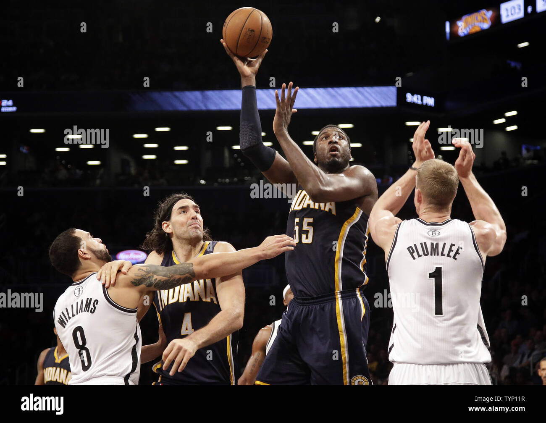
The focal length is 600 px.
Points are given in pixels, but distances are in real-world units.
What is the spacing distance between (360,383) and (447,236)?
121 cm

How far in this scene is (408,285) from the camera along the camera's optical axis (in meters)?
3.27

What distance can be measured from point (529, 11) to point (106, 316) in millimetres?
15405

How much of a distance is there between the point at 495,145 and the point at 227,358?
14578mm

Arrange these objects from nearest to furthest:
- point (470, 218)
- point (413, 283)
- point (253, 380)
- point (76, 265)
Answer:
1. point (413, 283)
2. point (76, 265)
3. point (253, 380)
4. point (470, 218)

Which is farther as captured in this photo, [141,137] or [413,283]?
[141,137]

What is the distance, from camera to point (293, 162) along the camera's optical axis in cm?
397

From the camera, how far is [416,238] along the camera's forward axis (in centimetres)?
331

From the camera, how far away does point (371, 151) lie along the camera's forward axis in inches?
655

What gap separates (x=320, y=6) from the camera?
58.3ft

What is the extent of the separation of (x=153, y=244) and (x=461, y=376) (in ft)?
7.63

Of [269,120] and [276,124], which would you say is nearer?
[276,124]

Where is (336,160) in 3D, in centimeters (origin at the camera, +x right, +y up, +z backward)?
(46, 37, -436)

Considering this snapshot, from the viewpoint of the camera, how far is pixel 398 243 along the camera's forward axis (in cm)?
333

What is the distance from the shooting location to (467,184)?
3668 millimetres

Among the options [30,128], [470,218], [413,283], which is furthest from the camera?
[30,128]

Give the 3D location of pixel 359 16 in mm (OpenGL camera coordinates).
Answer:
(2478, 5608, -17234)

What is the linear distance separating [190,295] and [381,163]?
13614 millimetres

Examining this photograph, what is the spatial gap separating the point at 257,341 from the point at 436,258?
2329mm

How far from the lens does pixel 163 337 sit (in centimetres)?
426

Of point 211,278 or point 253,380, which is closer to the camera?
point 211,278

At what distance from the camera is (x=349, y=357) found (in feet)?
12.8

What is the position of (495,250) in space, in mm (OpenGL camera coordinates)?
(1245, -216, -3359)
